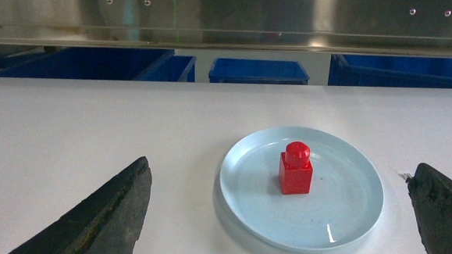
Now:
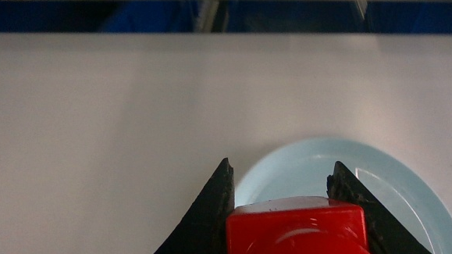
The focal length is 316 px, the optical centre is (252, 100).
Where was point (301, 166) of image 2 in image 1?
[275, 145]
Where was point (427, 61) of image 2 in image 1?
[356, 98]
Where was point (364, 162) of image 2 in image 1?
[315, 142]
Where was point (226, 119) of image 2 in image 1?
[222, 124]
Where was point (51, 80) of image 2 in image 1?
[92, 104]
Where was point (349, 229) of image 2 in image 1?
on the gripper
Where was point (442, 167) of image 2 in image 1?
[367, 147]
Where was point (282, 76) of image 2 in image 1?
[260, 104]
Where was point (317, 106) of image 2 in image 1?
[284, 118]
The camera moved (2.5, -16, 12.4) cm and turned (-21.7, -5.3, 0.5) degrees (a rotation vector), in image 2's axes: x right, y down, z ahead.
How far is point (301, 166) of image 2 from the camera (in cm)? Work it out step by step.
Same point in image 1: (275, 145)
Lens distortion: small
With the camera's turn undone = (275, 145) rotated by (21.7, 5.3, -0.5) degrees = (306, 23)
Shift in y = 23 − 166 = -143 px
Pixels from centre = 23 − 100 = -77 px
Depth = (focal length × move down − pixels from centre × move ahead) ÷ shift = (316 × (-16) − (-77) × 12.4) ÷ (-143) = (-5056 − (-954.8)) ÷ (-143) = -4101.2 ÷ (-143) = 28.7 cm
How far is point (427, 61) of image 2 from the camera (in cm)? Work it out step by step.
Same point in image 1: (356, 98)
Lens distortion: small
With the camera's turn undone = (356, 98) rotated by (21.7, 5.3, -0.5) degrees = (399, -32)
Shift in y = -32 − 61 = -93 px
Pixels from centre = -32 − 100 = -132 px
Depth = (focal length × move down − pixels from centre × move ahead) ÷ shift = (316 × (-16) − (-132) × 12.4) ÷ (-93) = (-5056 − (-1636.8)) ÷ (-93) = -3419.2 ÷ (-93) = 36.8 cm
